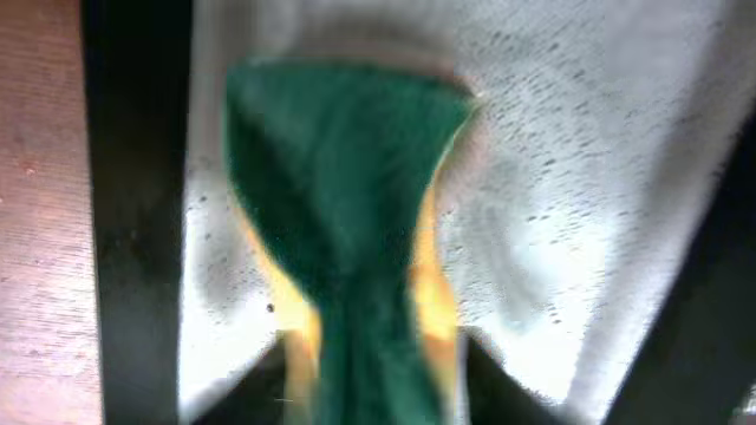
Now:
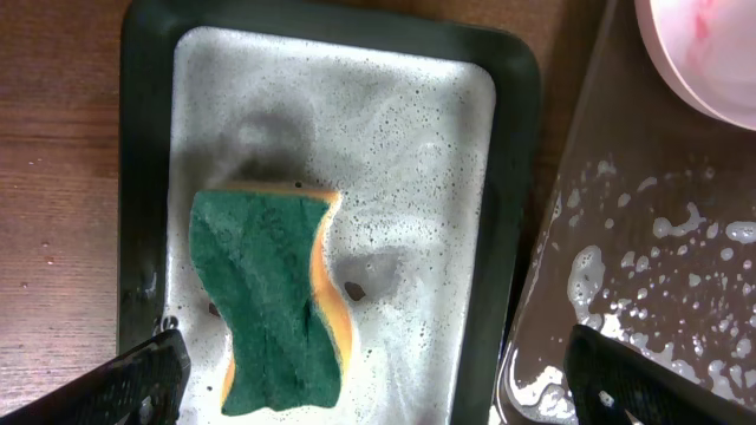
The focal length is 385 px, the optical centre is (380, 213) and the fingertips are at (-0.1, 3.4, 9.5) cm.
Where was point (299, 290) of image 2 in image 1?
[395, 258]
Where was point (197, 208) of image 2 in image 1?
[233, 97]
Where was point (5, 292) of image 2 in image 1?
out of view
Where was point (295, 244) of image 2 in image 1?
[400, 180]
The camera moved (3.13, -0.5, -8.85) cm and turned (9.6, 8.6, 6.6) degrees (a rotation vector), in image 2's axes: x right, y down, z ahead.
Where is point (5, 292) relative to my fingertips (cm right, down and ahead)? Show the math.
Match in image 1: out of view, so can't triangulate
Estimated depth ≈ 20.7 cm
Right of the camera ≈ -20.4 cm
Down from the camera ≈ 4.3 cm
From the fingertips = (right, down, depth) − fingertips = (-20.4, 4.3, 20.7) − (-0.1, 3.4, 9.5) = (-20.3, 0.9, 11.2) cm
Would the fingertips close on that exact spot? no
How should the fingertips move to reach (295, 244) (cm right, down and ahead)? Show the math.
Match in image 1: (400, 180)
Lens distortion: small
Corrected for the turn = (400, 180) rotated by (-9.6, -8.6, -6.6) degrees = (342, 246)
Shift in x = 342 − 295 = 47 px
Pixels from centre = 342 − 380 = -38 px
Depth = (focal length × move right − pixels from centre × move ahead) / shift = (385 × 3.13 − (-38) × (-8.85)) / 47 = (1205.05 − 336.3) / 47 = 868.75 / 47 = 18.5 cm
Right of the camera = (x − centre x) × depth / focal length = (295 − 380) × 18.5 / 385 = -4.1 cm
Down from the camera = (y − centre y) × depth / focal length = (244 − 213) × 18.5 / 385 = 1.5 cm
From the fingertips = (right, down, depth) − fingertips = (-4.1, 1.5, 18.5) − (-0.1, 3.4, 9.5) = (-4.0, -1.9, 9.0) cm
Would the fingertips close on that exact spot? no
